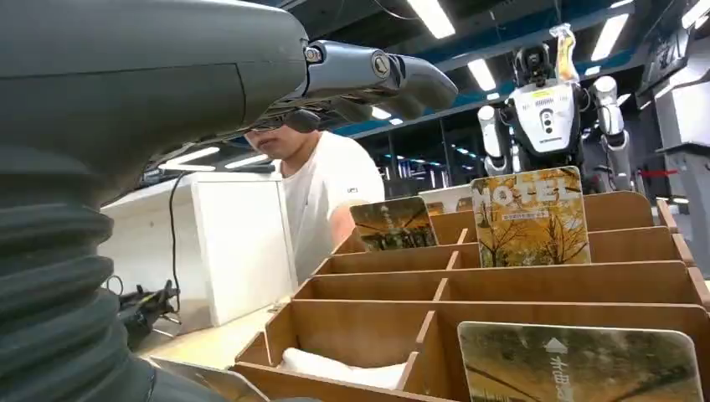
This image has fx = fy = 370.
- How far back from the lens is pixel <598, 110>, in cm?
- about 182.7 centimetres
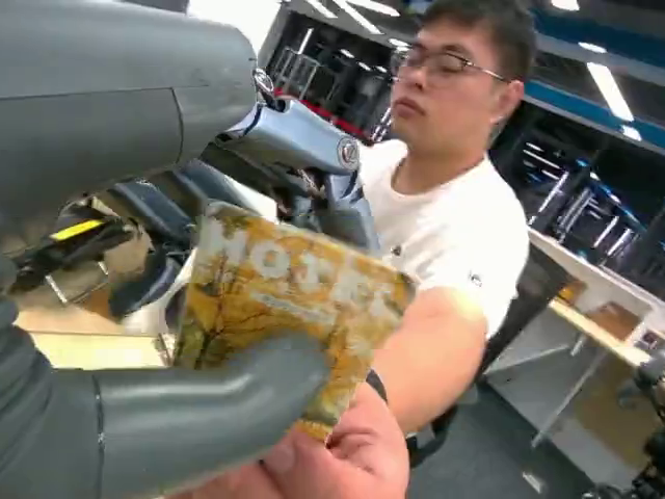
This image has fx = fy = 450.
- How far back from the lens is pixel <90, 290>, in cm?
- about 48.2 centimetres
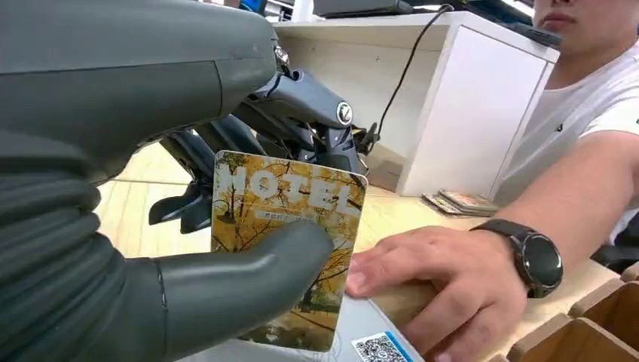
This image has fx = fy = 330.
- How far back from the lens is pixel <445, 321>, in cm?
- about 19.9 centimetres
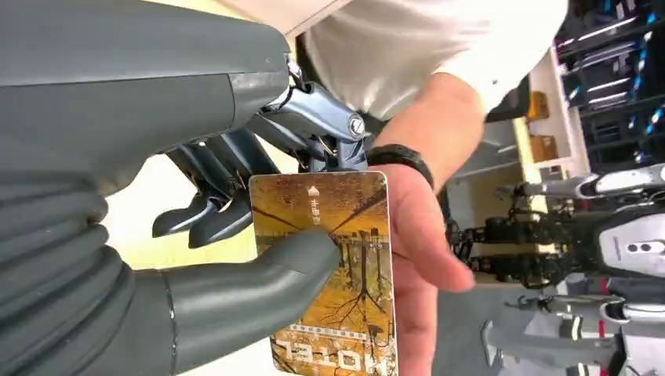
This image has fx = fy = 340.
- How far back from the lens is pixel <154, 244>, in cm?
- about 35.9 centimetres
